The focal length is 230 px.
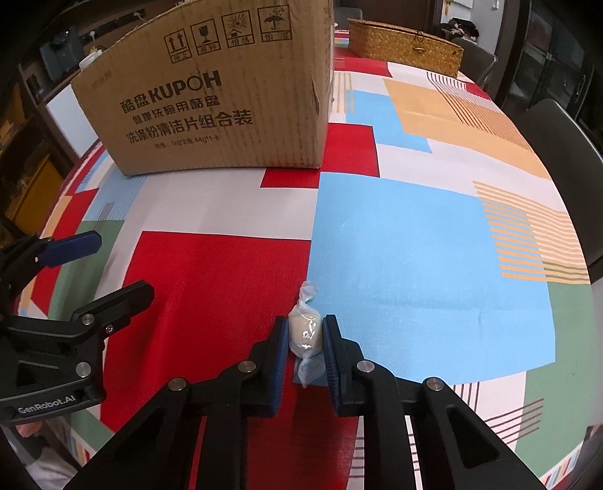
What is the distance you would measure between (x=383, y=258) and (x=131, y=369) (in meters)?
0.20

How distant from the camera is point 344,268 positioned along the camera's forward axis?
144 millimetres

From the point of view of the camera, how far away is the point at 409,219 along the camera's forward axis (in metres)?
0.16

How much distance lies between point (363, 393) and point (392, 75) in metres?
0.47

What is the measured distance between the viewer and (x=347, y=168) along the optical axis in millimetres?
183

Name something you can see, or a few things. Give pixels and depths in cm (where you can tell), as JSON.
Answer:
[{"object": "cardboard box", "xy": [211, 105], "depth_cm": 12.8}, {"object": "woven basket", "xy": [406, 45]}, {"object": "candy", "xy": [305, 331], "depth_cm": 11.5}, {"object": "table", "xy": [414, 264], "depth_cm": 14.2}]

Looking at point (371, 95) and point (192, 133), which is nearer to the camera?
point (192, 133)

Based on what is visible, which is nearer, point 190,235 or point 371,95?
point 190,235

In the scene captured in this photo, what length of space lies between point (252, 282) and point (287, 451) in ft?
0.35

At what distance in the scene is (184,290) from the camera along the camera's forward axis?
14.3 cm

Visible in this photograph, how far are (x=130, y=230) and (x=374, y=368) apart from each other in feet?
0.73

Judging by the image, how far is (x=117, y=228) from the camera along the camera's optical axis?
17.6cm

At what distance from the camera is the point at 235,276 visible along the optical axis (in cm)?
14.6

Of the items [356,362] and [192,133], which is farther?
[192,133]

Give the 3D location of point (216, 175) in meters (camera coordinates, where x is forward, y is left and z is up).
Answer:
(0.190, 0.079, 0.076)

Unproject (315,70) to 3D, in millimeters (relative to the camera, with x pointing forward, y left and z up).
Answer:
(103, -6, 111)

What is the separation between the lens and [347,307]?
0.13m

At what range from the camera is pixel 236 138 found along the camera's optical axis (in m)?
0.16
